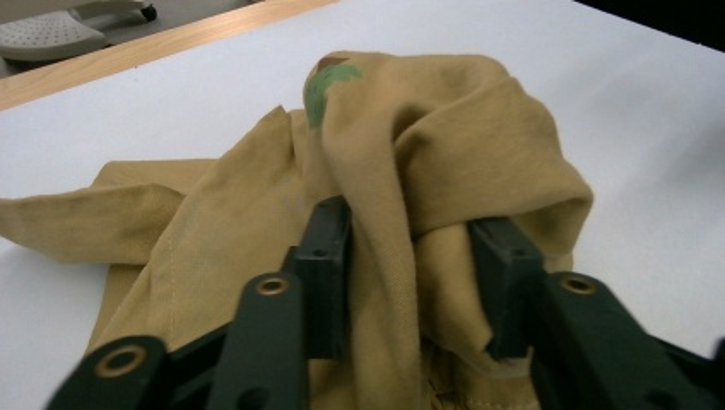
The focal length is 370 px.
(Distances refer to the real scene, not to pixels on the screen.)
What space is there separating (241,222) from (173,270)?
0.033 metres

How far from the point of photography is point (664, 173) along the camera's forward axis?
0.226 metres

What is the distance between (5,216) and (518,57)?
347 millimetres

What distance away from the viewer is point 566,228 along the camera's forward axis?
0.326 feet

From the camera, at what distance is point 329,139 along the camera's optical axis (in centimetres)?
9.0

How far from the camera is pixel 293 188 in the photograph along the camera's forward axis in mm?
168

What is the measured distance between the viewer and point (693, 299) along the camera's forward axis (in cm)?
17.3

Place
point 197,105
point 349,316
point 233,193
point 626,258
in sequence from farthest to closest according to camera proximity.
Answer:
1. point 197,105
2. point 626,258
3. point 233,193
4. point 349,316

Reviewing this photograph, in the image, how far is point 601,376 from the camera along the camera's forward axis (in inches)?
1.91

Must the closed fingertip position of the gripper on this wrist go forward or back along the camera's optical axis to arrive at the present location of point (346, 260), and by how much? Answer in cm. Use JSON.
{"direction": "back", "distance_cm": 2.8}

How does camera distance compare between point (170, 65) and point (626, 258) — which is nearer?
point (626, 258)

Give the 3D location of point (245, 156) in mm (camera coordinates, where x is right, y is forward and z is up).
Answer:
(-55, 175, 23)

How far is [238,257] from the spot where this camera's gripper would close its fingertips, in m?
0.058

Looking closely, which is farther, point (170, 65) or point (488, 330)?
point (170, 65)

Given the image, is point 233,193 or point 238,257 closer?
point 238,257

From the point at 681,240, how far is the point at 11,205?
1.023 feet

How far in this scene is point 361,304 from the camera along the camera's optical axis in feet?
0.283

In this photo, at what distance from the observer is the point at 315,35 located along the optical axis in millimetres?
337

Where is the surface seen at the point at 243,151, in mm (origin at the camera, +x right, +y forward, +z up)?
(-57, 176, 26)

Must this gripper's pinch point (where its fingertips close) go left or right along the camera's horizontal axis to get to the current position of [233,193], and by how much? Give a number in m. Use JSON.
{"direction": "left", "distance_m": 0.066}

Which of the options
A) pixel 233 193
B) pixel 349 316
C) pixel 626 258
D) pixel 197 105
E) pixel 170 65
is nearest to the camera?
pixel 349 316

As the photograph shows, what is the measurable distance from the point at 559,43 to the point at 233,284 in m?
0.345

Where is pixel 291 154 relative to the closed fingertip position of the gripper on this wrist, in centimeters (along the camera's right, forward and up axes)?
(-4.5, 6.9, 3.2)

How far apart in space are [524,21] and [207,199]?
34.4 centimetres

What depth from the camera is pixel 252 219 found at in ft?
0.498

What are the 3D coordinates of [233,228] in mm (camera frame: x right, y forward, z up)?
(-51, 146, -9)

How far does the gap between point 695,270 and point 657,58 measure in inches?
8.66
